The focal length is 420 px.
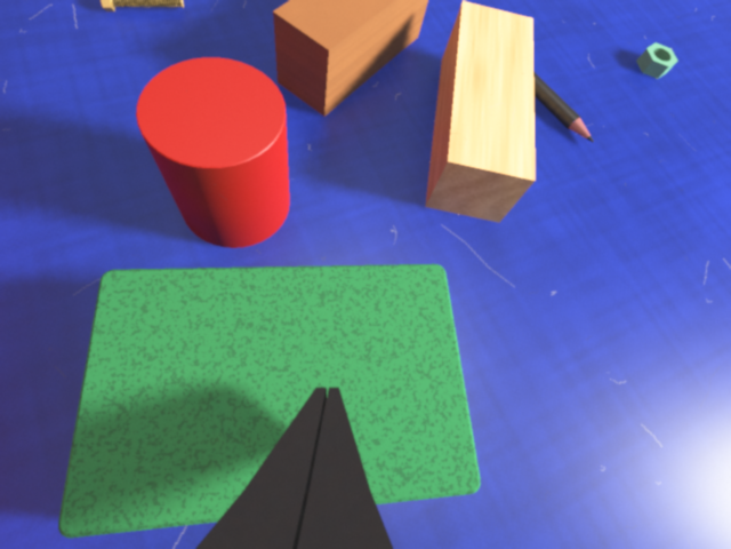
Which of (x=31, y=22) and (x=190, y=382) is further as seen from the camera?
(x=31, y=22)

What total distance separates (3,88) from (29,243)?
3.01 inches

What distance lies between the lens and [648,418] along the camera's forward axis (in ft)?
0.53

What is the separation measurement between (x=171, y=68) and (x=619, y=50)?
0.25m

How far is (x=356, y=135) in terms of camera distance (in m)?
0.19

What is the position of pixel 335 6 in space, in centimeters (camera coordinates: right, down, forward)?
(-1.2, -11.0, 17.4)

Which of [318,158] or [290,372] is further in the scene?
[318,158]

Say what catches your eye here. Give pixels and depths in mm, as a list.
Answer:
- sponge (244, 375): 120 mm
- cylinder (219, 148): 121 mm
- bolt (113, 4): 199 mm
- nut (657, 61): 232 mm
- block (484, 116): 167 mm
- pen (559, 108): 210 mm

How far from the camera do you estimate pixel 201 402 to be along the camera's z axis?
4.55 inches

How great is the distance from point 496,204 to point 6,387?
184 mm

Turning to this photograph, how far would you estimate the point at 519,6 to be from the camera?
0.25m

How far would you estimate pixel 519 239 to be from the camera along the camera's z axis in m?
0.18

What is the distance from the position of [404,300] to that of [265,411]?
5.3 centimetres

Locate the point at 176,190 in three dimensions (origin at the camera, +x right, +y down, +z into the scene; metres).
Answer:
(-0.060, -0.027, 0.134)

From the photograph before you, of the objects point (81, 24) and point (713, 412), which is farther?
point (81, 24)

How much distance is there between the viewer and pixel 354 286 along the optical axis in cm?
13.5

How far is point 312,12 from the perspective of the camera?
17.0 cm

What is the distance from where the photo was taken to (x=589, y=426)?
0.16m
